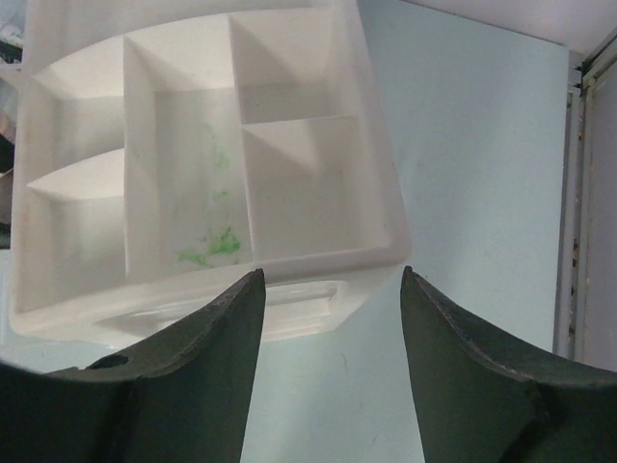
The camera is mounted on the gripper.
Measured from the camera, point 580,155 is 0.512 m away.
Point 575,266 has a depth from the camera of 0.477 m.
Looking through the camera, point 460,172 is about 0.473 m away.
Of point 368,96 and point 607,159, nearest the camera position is point 368,96.
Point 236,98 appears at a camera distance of 0.253 m.
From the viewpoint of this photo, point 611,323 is 0.432 m away.
